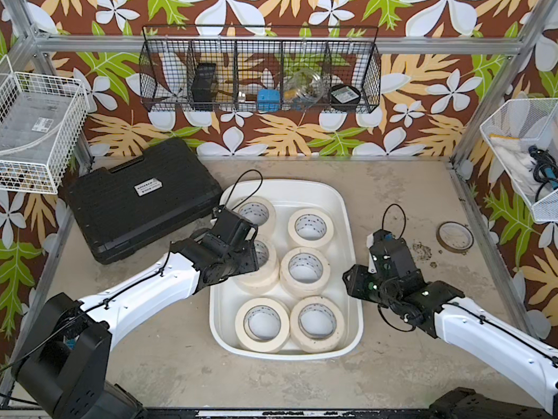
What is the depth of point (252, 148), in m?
1.254
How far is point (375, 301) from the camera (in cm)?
75.1
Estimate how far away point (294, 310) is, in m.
0.845
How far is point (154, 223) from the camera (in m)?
0.997
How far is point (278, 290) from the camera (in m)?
0.948
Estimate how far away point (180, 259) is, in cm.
60.2
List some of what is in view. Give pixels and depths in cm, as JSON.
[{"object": "white plastic storage tray", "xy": [301, 300], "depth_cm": 86.6}, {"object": "black plastic tool case", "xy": [133, 202], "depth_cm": 105.1}, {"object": "blue box in basket", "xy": [269, 99], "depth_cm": 96.9}]
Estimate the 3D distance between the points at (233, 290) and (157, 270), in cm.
42.0
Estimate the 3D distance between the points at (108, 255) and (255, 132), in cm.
55.4
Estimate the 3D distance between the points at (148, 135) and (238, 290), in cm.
57.0
